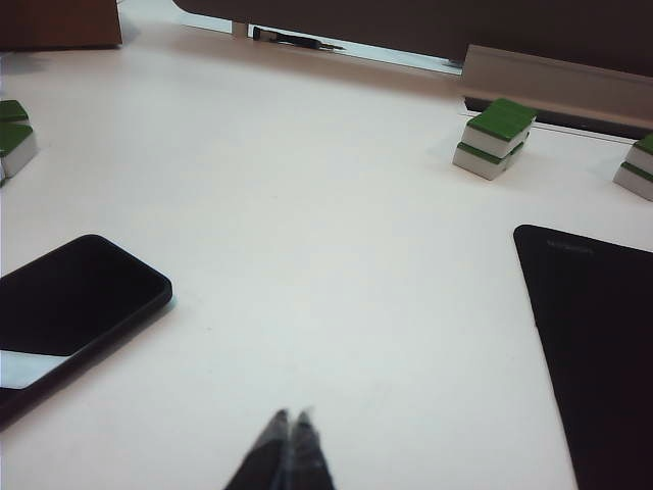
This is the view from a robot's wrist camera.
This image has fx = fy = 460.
Q: Estimate depth: the spot at pixel [417, 308].
A: 29.5 cm.
Q: Going by depth from the camera, is the spot at pixel [86, 461] the nearer one relative to the spot at pixel [173, 218]?
A: Yes.
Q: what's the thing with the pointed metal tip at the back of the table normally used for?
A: turning screws
Q: How far away from the viewer does the spot at pixel [149, 93] sit?
A: 48.9 cm.
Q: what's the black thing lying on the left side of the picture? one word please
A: phone
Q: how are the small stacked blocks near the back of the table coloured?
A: green tops with white sides
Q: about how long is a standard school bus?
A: a full-size school bus is usually around 11 to 12 metres long.
Q: Does the spot at pixel [341, 471] appear closer to the camera than the black phone at [71, 306] in this picture?
A: Yes.
